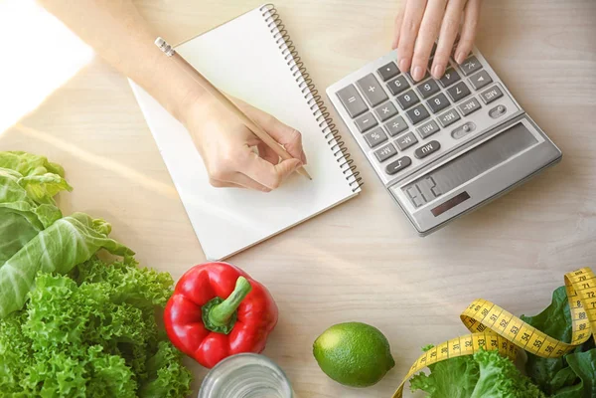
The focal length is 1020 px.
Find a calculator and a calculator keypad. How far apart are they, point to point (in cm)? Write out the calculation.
Calculator: pixel (442, 136), depth ≈ 86.2 cm
Calculator keypad: pixel (419, 111), depth ≈ 86.5 cm
Offset in the image plane ≈ 2.8 cm
Depth offset = 86.5 − 86.2 = 0.3 cm
Distance = √(offset in the image plane² + depth offset²) = √(2.8² + 0.3²) = 2.8 cm
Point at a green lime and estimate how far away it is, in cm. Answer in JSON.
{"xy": [354, 354], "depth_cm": 79.7}
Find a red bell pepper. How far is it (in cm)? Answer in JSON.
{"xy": [219, 313], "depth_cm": 82.1}
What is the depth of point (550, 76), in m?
0.887
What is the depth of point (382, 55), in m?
0.910
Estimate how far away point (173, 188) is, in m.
0.891
